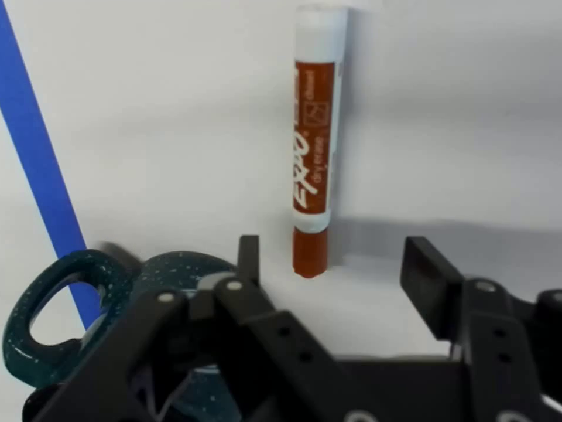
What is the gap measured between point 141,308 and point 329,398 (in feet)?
0.186

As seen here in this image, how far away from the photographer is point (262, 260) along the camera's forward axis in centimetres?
23.3

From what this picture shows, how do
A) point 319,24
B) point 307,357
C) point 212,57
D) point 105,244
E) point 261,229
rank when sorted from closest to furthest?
point 307,357, point 319,24, point 212,57, point 261,229, point 105,244

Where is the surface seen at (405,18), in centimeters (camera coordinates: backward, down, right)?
(-16.0, -7.0, 4.5)

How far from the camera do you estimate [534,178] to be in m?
0.184

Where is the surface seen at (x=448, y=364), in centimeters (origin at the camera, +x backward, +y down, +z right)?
(-9.8, 3.4, 3.7)

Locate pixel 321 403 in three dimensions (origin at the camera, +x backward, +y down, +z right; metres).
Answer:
(-0.073, 0.033, 0.007)

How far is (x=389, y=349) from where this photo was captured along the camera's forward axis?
251 mm

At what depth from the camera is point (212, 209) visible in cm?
22.1

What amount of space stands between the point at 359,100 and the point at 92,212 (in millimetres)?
159

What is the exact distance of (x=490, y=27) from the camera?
15.8cm

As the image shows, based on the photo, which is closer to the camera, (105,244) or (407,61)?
(407,61)

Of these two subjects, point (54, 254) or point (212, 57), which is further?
point (54, 254)

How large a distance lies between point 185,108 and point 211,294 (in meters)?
0.104

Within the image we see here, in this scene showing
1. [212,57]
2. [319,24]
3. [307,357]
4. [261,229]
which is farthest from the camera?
[261,229]

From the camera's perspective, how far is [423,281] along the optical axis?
151 mm

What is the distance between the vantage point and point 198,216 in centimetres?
22.6

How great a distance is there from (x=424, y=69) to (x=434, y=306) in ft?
0.293

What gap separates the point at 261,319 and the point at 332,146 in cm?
9.6

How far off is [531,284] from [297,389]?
17.7 centimetres

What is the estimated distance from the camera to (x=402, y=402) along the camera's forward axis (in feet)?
0.281

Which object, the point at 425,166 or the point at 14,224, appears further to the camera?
the point at 14,224

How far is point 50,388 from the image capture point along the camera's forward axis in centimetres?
16.4
